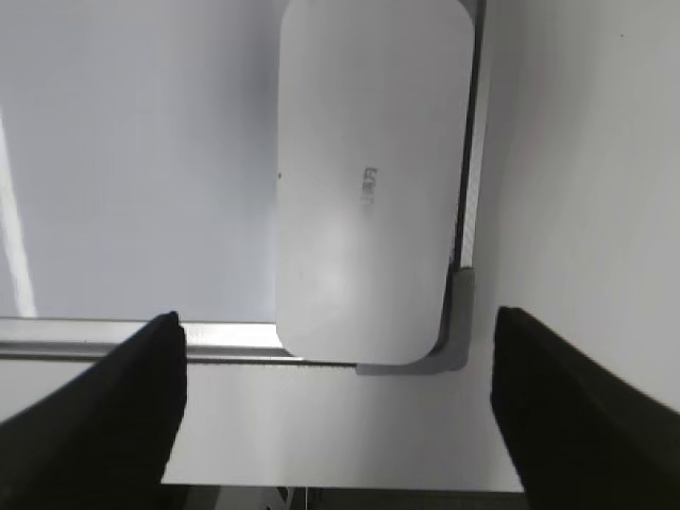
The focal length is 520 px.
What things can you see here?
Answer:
A framed whiteboard, a pale rounded object, a white surface and two black gripper fingers.
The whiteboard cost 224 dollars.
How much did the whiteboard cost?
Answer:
224 dollars
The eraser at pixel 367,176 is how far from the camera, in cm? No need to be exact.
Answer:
About 18cm.
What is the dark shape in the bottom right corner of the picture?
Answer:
It looks like one of the gripper's black fingers, out of focus.
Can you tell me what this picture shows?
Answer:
A pale, rounded rectangular object lies over the lower right corner of a metal-framed whiteboard, with two dark gripper fingers in the foreground.
